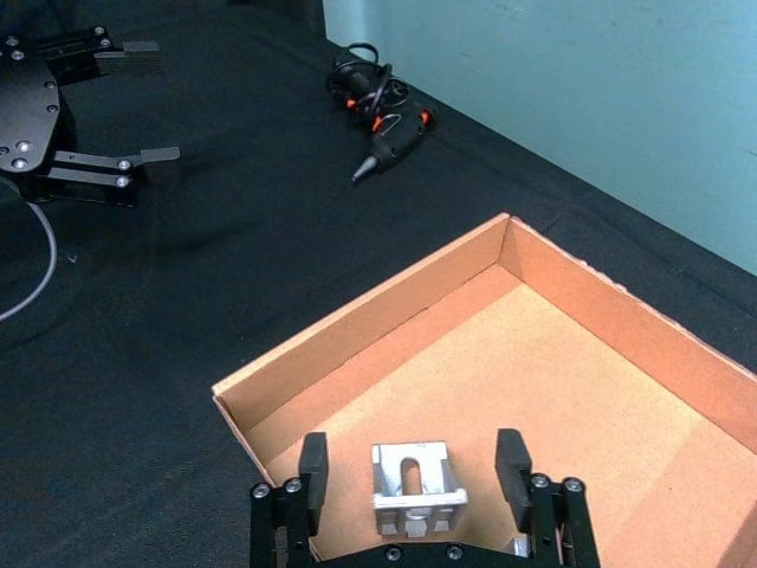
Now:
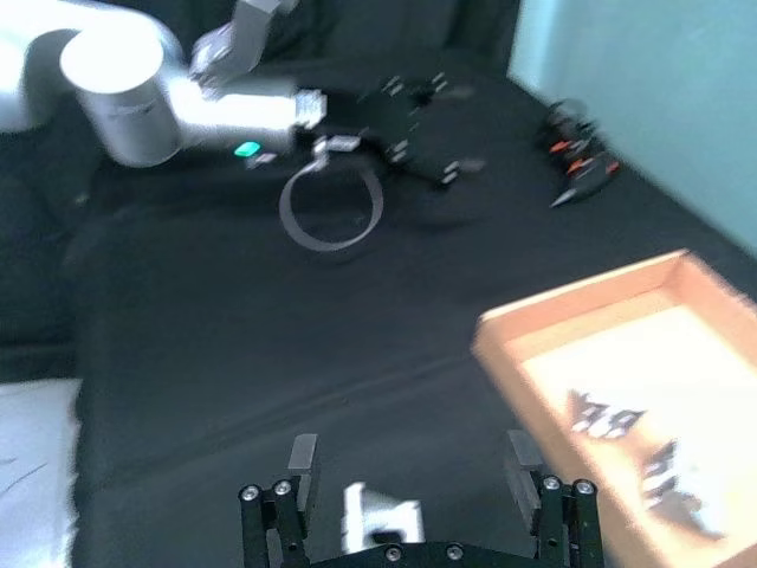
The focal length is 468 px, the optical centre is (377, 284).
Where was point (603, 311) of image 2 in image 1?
[421, 319]
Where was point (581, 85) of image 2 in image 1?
[407, 32]
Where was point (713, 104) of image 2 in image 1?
[538, 27]
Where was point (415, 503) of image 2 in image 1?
out of view
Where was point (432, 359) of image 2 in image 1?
[160, 471]
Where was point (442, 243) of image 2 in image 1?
[196, 268]
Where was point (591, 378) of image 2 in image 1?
[407, 433]
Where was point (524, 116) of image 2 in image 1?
[321, 73]
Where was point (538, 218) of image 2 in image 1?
[335, 202]
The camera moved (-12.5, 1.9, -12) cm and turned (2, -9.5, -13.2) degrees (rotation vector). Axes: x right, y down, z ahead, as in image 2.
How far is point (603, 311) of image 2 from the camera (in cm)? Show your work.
Match in image 1: (421, 319)
Lens distortion: small
Corrected for the turn = (421, 319) rotated by (-2, 9.5, 13.2) degrees = (489, 355)
Parallax in x = 489 - 603 = -114 px
Pixels from centre = 489 - 377 = 112 px
Depth = (focal length * move right - pixels from centre * move ahead) / parallax = (468 * (-12.5) - 112 * (-12)) / (-114) = (-5850 - (-1344)) / (-114) = -4506 / (-114) = 39.5 cm
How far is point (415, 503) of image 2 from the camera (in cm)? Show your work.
Match in image 1: out of view, so can't triangulate
Estimated depth ≈ 27.7 cm
